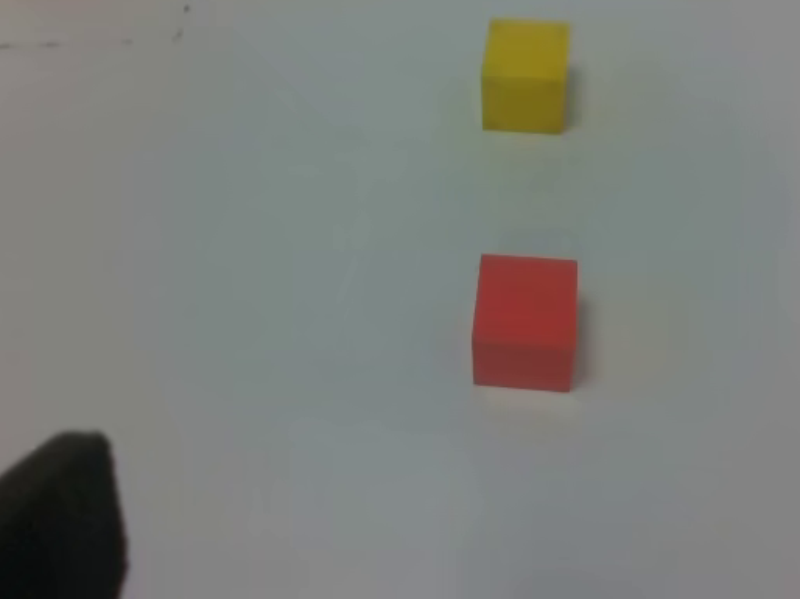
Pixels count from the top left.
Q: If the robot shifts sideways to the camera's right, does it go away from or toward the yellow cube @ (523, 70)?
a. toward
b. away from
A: a. toward
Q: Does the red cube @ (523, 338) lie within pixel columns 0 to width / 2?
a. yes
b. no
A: b. no
